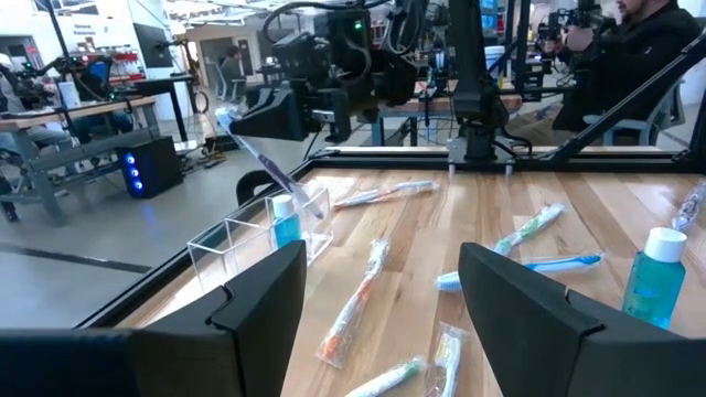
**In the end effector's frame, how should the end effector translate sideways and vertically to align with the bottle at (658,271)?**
It's 21.8cm to the right and 8.6cm down.

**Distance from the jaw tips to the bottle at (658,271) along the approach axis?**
About 13.8cm along the axis.

